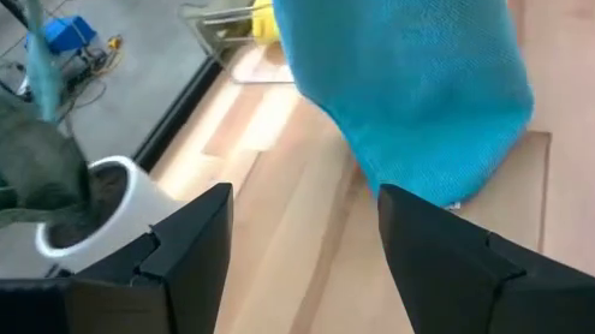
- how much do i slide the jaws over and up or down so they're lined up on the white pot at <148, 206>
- Left by 4.4 in, down by 4.4 in
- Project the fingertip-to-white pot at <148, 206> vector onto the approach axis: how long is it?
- Approximately 7.2 in
